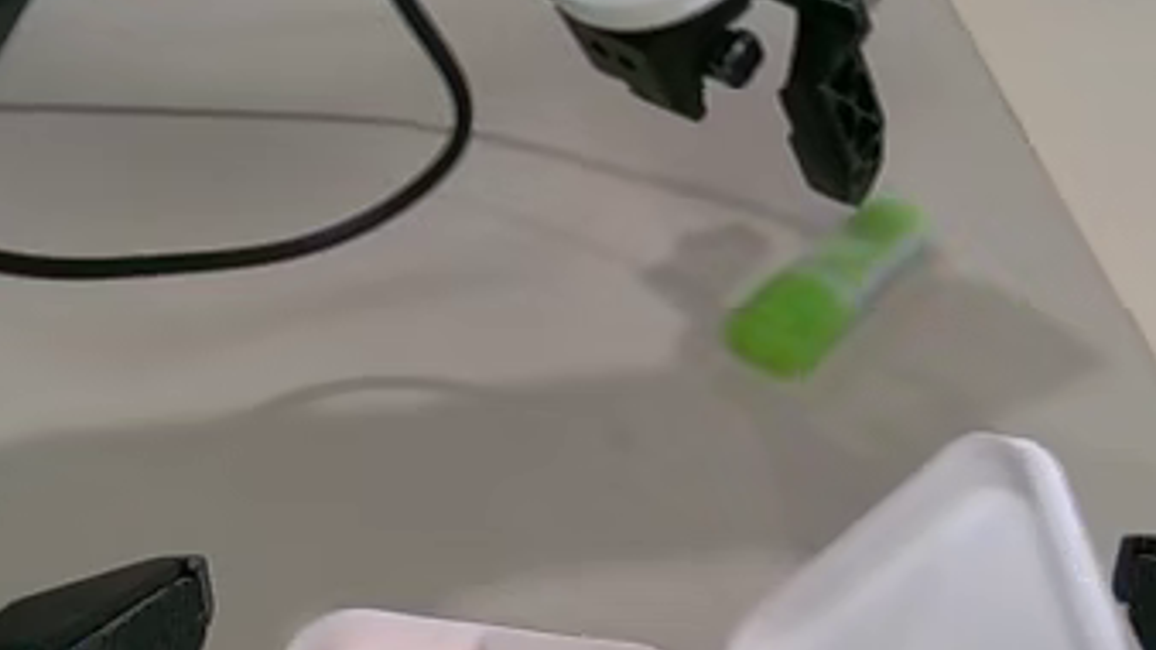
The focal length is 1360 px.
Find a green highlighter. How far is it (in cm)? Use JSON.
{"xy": [798, 316], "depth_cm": 41.3}
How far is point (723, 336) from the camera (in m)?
0.41
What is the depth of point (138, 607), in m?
0.09
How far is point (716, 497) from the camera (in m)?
0.36
